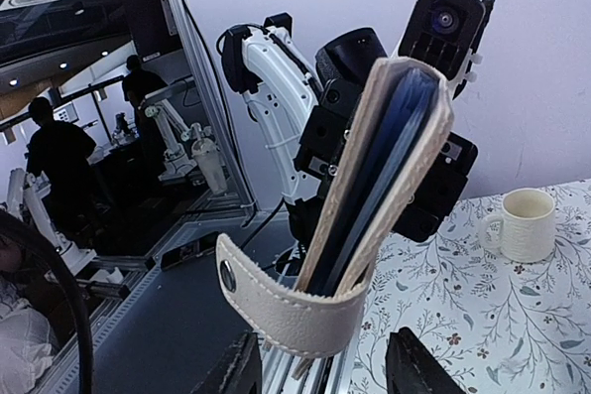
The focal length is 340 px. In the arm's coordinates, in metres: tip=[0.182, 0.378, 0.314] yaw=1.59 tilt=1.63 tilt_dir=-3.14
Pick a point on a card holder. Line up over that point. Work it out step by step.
Card holder: at (311, 327)
Going straight down, the gripper lands at: (323, 345)
Gap right in the image ≈ 0.004 m
Gap up in the image ≈ -0.014 m (as if seen from straight overhead; perspective puts the point's pixel above the landing spot)
Image right, in the arm's axes = (cos(yaw), sin(yaw)) = (cos(1.59), sin(1.59)) = (-0.019, 1.000)
Image up, in the arm's axes = (-sin(yaw), cos(yaw)) = (-1.000, -0.019)
Move = gap right × image right + gap up × image up = 0.004 × (-0.019, 1.000) + (-0.014) × (-1.000, -0.019) = (0.014, 0.004) m
New position = tip + move = (0.182, 0.378) + (0.014, 0.004) = (0.196, 0.382) m
Distance to move = √(0.014² + 0.004²) = 0.015 m
Lined up to begin with (within 0.02 m)? 0.015 < 0.02, so yes
